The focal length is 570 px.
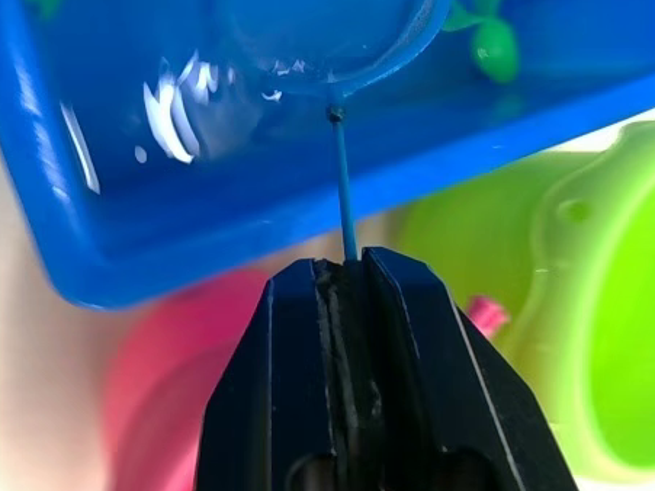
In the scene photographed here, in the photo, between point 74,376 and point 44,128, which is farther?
point 74,376

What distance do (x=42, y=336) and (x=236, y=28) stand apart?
0.104 m

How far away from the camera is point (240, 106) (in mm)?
164

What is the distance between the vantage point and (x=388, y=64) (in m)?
0.178

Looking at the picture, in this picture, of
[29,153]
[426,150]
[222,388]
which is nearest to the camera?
[222,388]

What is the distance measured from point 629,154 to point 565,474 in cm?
13.7

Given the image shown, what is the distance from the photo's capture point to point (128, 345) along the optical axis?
171 mm

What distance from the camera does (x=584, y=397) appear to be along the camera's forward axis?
0.517 feet

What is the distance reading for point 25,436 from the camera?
0.164 meters

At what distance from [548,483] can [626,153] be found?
0.456 feet

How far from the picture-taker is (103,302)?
115 millimetres

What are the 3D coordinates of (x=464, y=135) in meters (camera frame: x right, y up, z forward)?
(0.036, 0.029, 0.151)

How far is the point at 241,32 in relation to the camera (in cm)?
16.0

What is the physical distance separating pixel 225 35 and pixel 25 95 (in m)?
0.072

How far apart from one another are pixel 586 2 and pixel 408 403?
182 millimetres

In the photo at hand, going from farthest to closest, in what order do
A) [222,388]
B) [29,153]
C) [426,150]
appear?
[426,150] > [29,153] > [222,388]

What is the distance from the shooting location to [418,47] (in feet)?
0.598

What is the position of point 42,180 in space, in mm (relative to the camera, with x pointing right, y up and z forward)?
(-54, 12, 104)

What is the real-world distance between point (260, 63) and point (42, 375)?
0.365 feet

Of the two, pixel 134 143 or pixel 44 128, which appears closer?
pixel 44 128

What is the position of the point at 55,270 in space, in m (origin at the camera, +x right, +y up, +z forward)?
(-0.054, -0.005, 0.111)

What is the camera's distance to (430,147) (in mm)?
146
